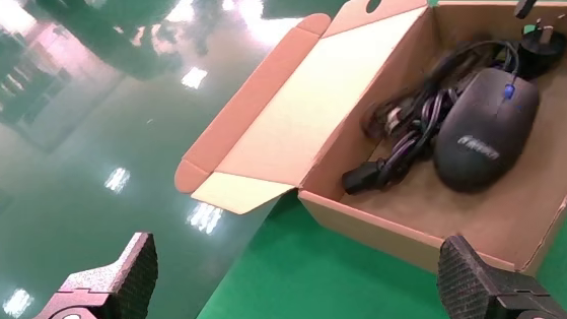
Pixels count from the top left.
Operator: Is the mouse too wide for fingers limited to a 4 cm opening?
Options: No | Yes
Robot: Yes
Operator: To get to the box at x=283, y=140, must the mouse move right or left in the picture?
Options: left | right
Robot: left
